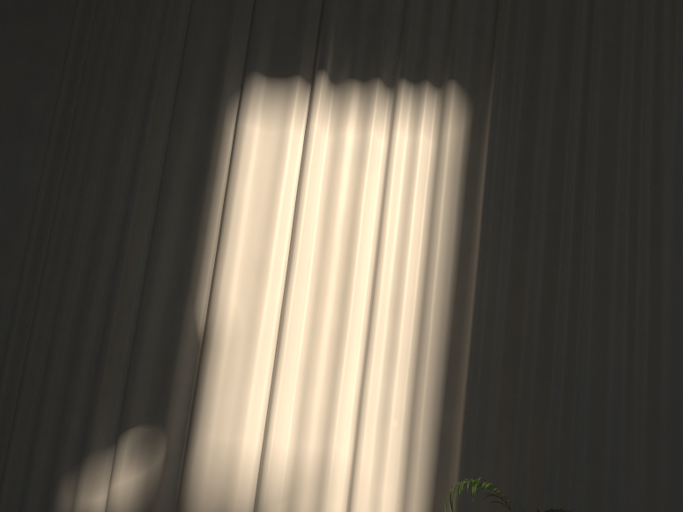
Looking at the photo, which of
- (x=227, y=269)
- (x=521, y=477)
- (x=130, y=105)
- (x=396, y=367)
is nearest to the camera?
(x=521, y=477)

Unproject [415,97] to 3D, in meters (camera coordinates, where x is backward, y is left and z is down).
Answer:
(-6.17, -0.58, -1.21)

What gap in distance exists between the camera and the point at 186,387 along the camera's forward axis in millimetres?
5811

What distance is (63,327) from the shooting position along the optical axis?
608 centimetres

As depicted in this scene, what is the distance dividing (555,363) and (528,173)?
145cm

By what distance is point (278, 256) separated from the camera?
5973mm

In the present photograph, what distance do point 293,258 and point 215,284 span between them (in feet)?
2.04

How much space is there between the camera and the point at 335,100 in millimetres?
6316

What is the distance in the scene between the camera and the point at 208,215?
20.2 feet

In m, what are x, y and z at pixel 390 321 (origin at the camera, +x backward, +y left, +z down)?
(-5.64, -0.36, 0.48)

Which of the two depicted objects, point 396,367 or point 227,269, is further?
point 227,269

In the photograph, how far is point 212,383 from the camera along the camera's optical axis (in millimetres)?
5708

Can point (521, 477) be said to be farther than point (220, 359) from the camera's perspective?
No

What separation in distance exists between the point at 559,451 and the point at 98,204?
4048 mm

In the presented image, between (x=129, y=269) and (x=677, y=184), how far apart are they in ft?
13.6

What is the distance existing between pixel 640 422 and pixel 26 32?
19.3 ft

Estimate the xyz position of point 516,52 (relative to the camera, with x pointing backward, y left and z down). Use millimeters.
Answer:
(-6106, -1347, -1545)

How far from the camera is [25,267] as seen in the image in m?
6.24

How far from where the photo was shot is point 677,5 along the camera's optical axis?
5.97 m

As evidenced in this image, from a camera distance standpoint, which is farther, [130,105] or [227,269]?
[130,105]

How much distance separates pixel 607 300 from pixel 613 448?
104 cm

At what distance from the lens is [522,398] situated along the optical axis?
207 inches

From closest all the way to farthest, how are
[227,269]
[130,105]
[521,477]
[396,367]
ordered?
[521,477]
[396,367]
[227,269]
[130,105]
